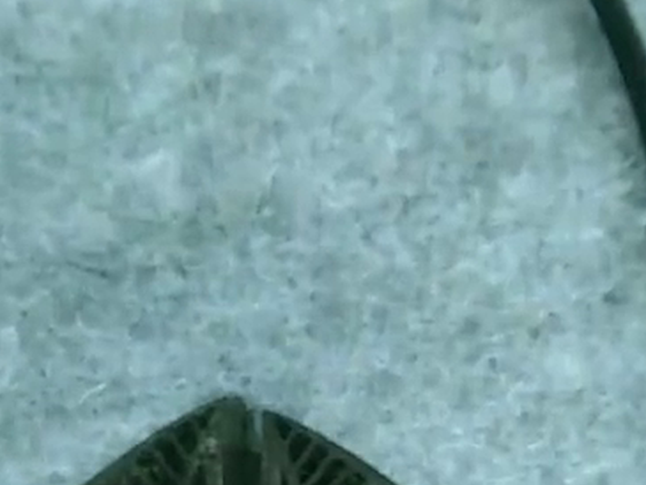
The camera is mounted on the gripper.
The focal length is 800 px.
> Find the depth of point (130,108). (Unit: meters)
0.11 meters
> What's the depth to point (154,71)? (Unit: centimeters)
11 centimeters
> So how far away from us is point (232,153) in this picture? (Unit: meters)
0.11 meters
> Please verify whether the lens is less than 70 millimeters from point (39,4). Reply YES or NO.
NO
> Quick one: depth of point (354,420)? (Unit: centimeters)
12 centimeters
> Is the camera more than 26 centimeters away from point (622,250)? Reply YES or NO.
NO
